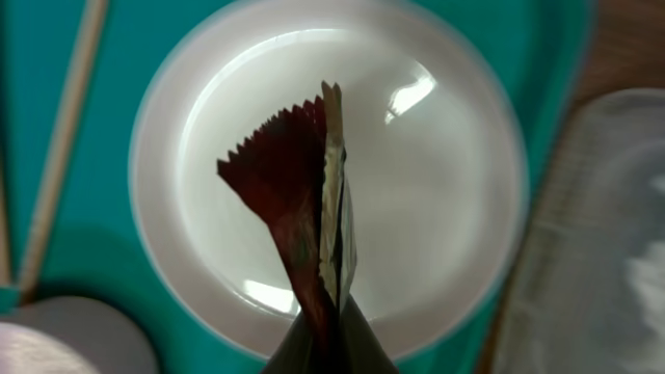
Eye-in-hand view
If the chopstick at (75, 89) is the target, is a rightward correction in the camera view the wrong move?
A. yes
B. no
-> A. yes
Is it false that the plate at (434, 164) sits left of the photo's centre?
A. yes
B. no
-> A. yes
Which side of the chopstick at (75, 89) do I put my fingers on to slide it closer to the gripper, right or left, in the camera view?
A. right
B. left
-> B. left
